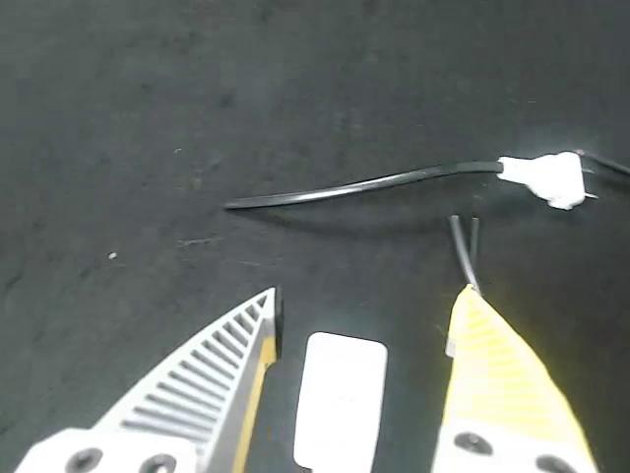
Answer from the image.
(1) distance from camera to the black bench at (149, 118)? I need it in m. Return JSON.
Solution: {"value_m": 0.217}
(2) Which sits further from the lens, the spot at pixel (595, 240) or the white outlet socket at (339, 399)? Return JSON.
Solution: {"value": "spot at pixel (595, 240)"}
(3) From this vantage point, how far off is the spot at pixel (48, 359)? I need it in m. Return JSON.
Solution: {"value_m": 0.189}
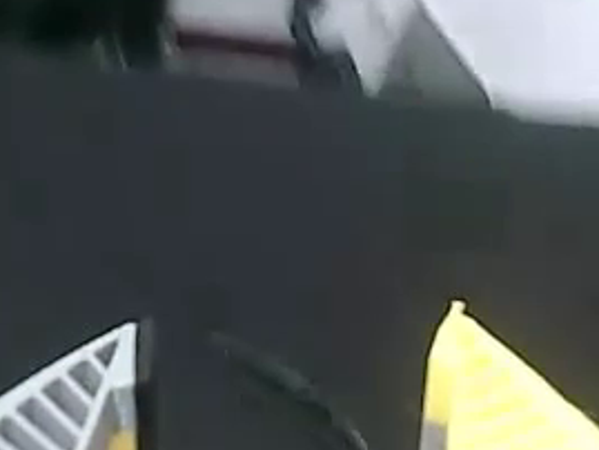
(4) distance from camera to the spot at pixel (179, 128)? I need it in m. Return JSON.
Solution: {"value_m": 0.427}
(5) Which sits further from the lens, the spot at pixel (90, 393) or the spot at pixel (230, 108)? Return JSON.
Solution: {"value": "spot at pixel (230, 108)"}
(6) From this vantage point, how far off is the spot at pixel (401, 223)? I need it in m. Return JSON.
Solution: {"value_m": 0.422}
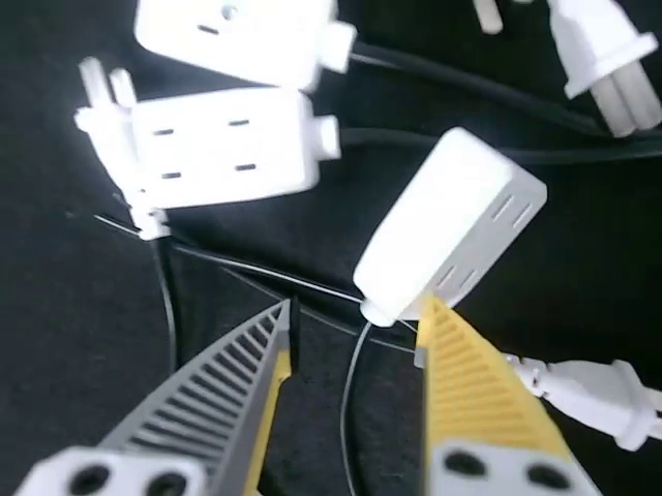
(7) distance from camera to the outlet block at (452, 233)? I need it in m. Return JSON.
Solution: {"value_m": 0.111}
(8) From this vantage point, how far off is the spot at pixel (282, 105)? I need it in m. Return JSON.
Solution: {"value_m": 0.127}
